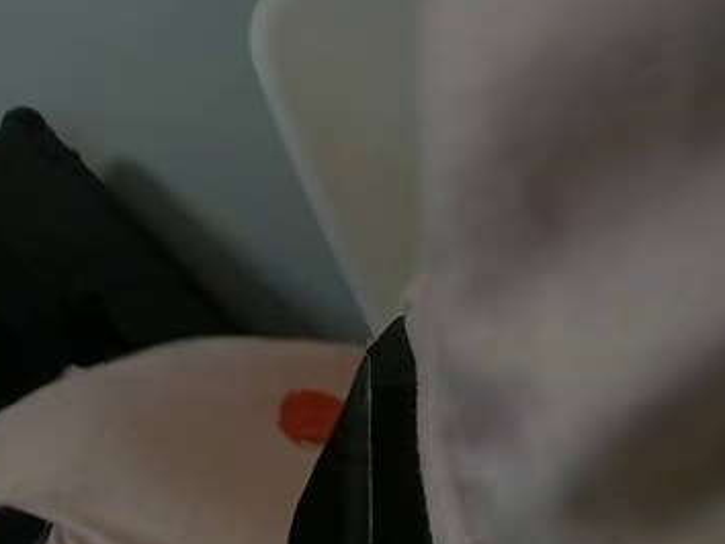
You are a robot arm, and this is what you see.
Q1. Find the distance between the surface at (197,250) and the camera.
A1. 0.935 m

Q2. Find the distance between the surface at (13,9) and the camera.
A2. 0.817 m

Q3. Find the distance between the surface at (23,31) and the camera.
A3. 0.826 m

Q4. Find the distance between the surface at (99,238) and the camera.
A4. 0.833 m

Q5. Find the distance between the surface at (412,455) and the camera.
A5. 0.075 m

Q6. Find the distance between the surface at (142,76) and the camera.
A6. 0.852 m

